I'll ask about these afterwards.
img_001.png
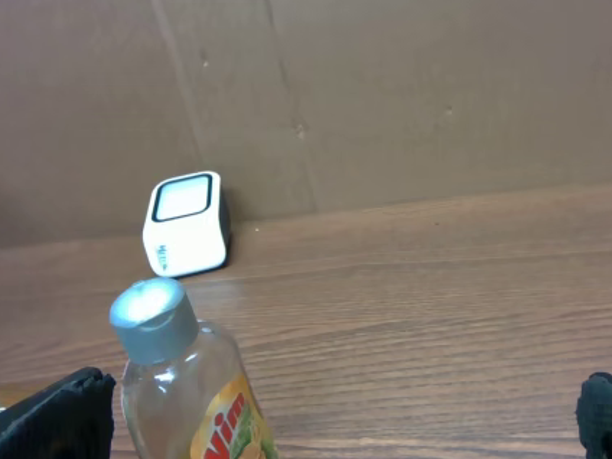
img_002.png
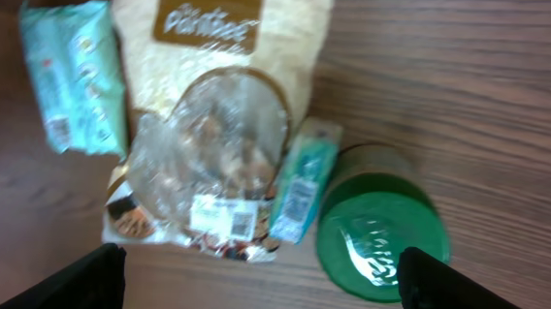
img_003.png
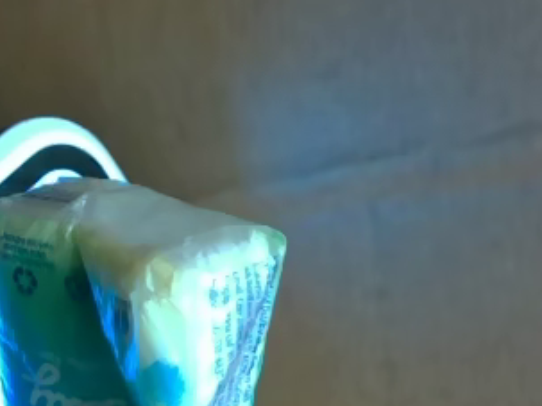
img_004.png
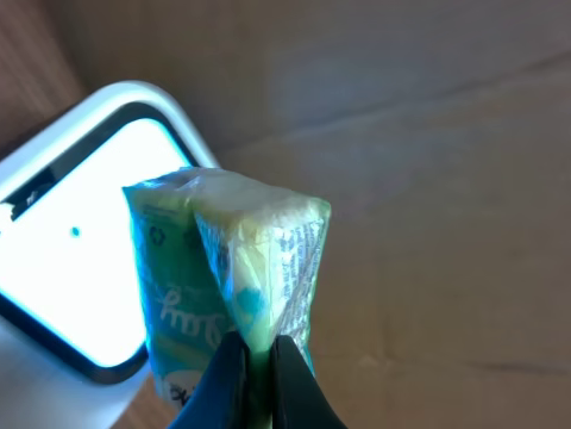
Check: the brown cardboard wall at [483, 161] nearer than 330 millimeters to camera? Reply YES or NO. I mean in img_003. YES
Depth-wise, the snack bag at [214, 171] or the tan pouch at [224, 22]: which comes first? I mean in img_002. tan pouch
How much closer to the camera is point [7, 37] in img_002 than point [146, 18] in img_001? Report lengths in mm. 321
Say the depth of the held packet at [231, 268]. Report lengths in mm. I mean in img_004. 84
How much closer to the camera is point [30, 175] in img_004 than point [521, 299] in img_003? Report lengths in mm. 73
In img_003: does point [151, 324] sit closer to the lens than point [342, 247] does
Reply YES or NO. YES
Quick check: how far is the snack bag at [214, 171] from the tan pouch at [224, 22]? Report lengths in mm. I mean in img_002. 104
